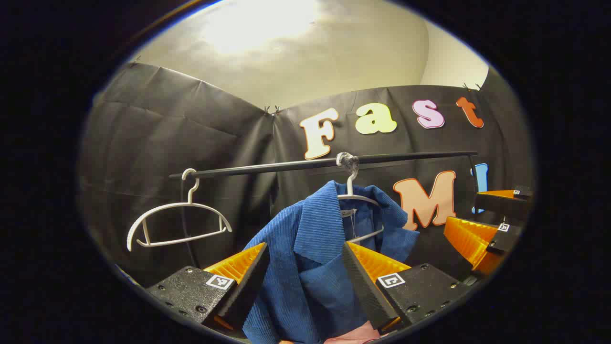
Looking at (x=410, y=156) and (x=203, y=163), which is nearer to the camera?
(x=410, y=156)

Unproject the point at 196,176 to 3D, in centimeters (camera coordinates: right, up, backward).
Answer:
(-24.1, -0.6, -27.5)

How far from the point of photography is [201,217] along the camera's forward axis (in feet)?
1.669

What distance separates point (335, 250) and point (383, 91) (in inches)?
40.58

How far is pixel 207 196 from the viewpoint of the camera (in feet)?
1.846

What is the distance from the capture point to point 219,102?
69.4 cm

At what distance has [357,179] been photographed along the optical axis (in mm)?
729

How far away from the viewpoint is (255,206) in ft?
2.660

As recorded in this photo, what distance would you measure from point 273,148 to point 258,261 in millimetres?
1057

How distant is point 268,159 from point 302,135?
0.298 metres

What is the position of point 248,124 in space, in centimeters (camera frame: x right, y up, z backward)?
(-37.6, 36.6, -90.6)

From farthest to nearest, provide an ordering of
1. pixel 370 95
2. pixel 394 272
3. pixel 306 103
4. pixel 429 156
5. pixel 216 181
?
1. pixel 306 103
2. pixel 370 95
3. pixel 216 181
4. pixel 429 156
5. pixel 394 272

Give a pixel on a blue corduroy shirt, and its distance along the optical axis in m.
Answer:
[310, 248], 0.162 m

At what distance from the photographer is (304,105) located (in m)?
1.056

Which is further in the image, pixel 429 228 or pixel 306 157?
pixel 306 157

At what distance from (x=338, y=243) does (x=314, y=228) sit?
36 mm

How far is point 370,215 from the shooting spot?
11.29 inches

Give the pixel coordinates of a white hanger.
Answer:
[355, 198]

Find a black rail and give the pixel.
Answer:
[295,165]

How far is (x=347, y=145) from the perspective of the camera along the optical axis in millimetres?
806
